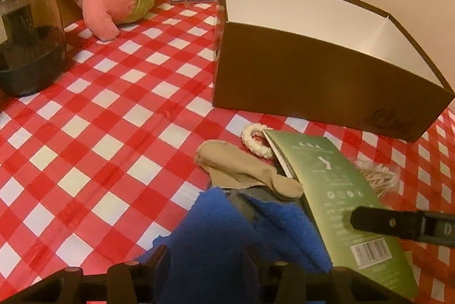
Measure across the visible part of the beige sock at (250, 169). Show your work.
Physical size ≈ 8.4 cm
Edges: (194, 159), (287, 177)
Size in the image = √((287 − 194)² + (177 − 159)²) = 95 px
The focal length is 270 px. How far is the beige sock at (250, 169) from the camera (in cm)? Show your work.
Distance = focal length × physical size / size in the image = 270 × 8.4 / 95 = 23.9 cm
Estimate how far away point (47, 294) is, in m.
0.076
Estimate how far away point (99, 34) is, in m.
0.370
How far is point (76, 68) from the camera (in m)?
0.348
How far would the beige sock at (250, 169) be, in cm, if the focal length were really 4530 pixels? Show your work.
Distance = focal length × physical size / size in the image = 4530 × 8.4 / 95 = 400.5 cm
